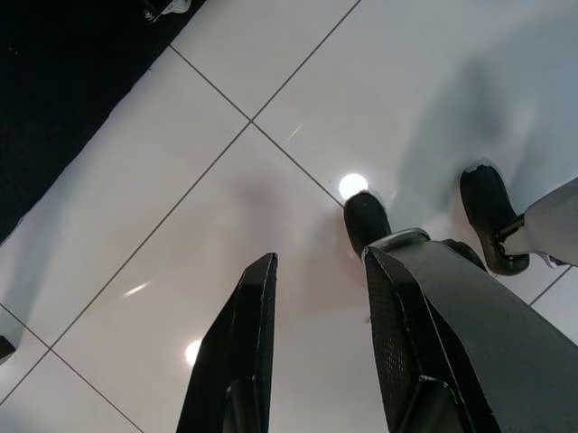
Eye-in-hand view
Operator: What is the depth value of the spot at pixel (x=328, y=44)?
Robot: 60 cm or so.
Operator: If I'm looking through this camera, how far away is the spot at pixel (x=290, y=139)?
Robot: Approximately 63 cm.
Operator: From the camera's point of view, is the spot at pixel (x=49, y=193) more than 30 cm away?
Robot: yes
Operator: Does the spot at pixel (x=433, y=76) fall at a range of less than 120 cm from the camera?
Robot: yes
